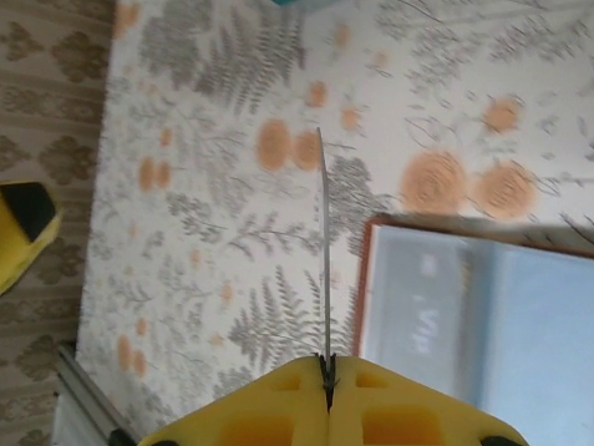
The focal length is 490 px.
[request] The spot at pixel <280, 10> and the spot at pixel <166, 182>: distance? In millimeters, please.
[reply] 215 mm
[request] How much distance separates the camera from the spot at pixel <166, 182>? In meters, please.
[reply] 0.499 m
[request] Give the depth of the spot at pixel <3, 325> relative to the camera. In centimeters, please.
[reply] 67.0 cm
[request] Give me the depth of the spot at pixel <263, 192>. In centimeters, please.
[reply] 38.0 cm
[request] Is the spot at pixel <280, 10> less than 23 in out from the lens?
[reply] Yes
